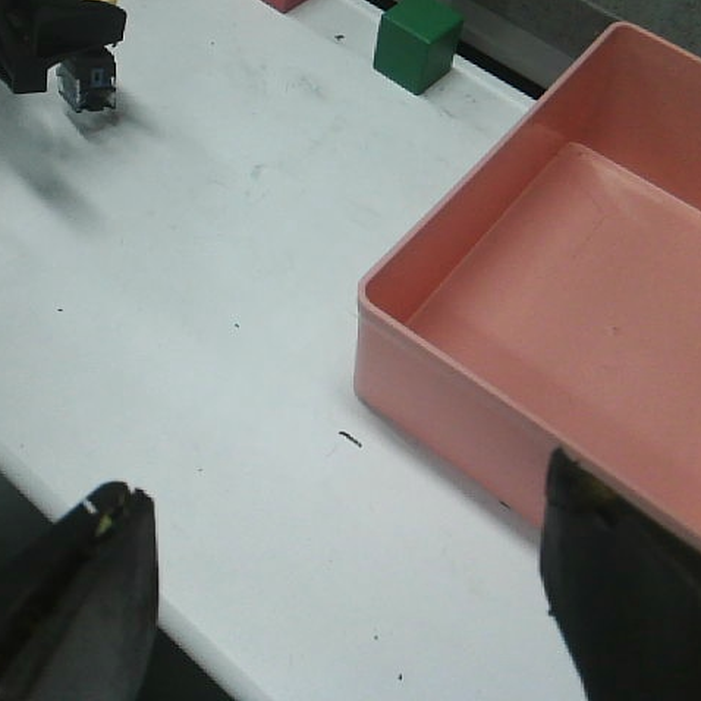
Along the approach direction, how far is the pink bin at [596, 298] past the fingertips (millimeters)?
About 375 millimetres.
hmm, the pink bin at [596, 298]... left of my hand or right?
Hmm, right.
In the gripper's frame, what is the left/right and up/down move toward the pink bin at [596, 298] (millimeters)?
It's 176 millimetres to the right and 81 millimetres down.
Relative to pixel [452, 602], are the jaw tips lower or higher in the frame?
The jaw tips are higher in the frame.
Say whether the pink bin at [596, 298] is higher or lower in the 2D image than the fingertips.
In the 2D image, the pink bin at [596, 298] appears higher than the fingertips.
